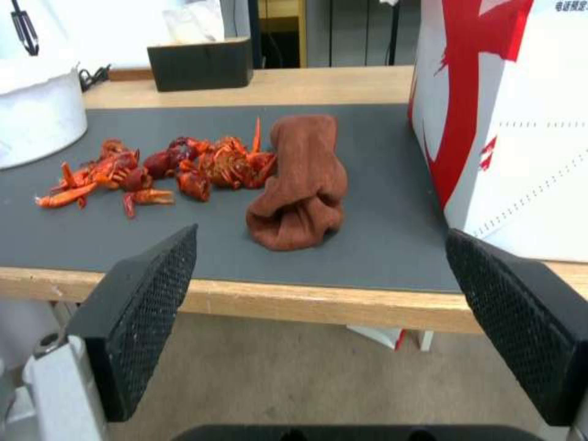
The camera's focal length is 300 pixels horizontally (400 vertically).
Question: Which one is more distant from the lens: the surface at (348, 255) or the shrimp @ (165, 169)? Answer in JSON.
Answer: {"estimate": "shrimp @ (165, 169)"}

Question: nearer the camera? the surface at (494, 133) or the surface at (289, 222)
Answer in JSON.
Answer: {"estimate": "surface at (494, 133)"}

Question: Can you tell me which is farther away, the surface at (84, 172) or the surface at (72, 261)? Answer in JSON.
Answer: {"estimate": "surface at (84, 172)"}

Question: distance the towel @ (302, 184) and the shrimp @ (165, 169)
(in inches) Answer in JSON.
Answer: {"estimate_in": 8.7}

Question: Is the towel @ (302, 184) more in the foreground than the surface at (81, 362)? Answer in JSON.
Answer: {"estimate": false}

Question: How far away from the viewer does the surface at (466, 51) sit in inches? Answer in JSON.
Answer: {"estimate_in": 10.2}

